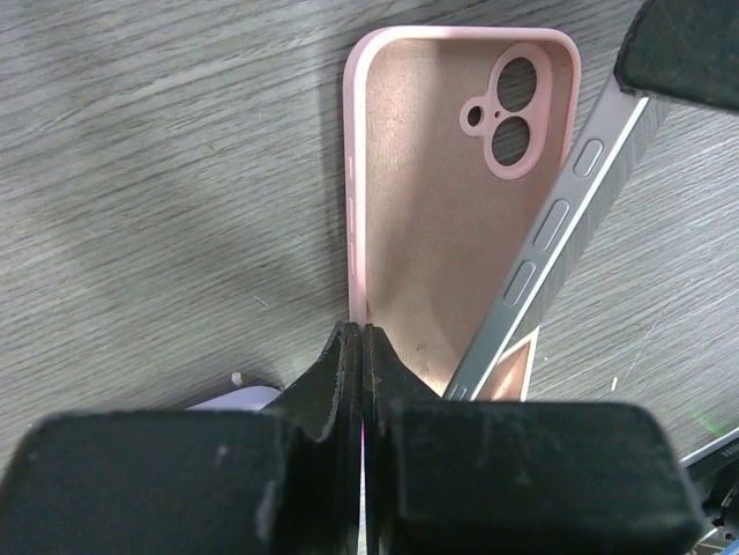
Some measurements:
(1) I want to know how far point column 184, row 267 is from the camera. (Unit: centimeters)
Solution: 13.5 cm
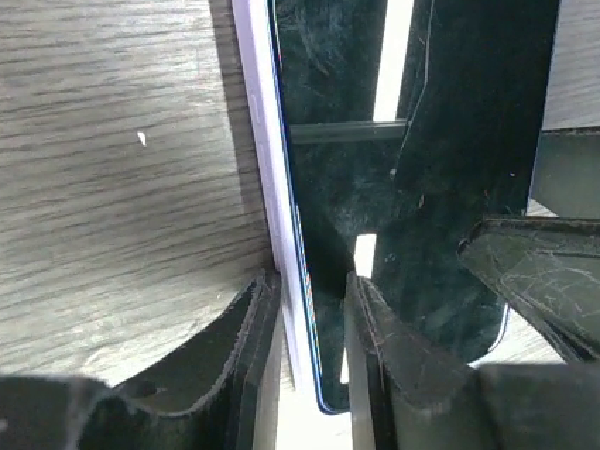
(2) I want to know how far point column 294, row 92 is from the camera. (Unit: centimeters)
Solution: 11.4 cm
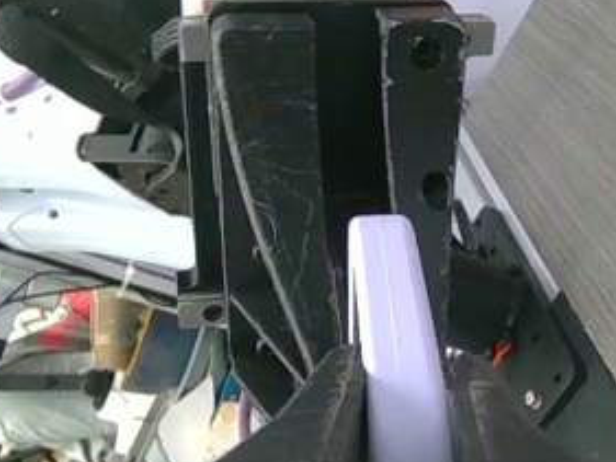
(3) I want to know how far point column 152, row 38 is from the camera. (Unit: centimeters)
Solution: 28.2 cm
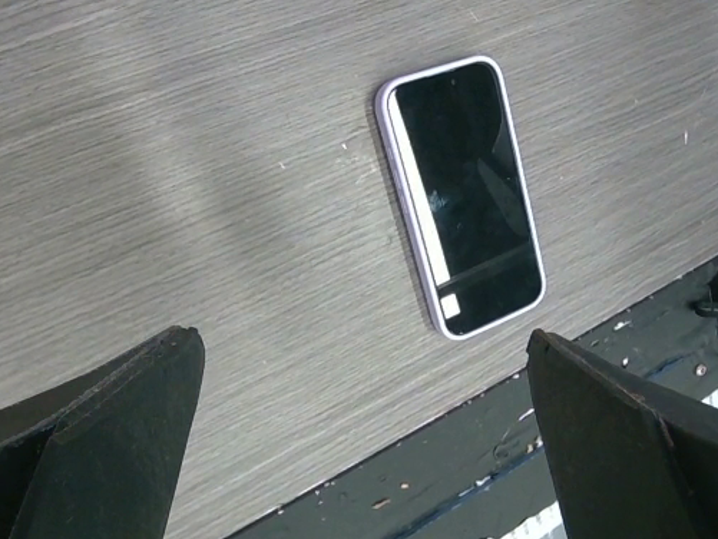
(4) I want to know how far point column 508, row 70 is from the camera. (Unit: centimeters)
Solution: 32.2 cm
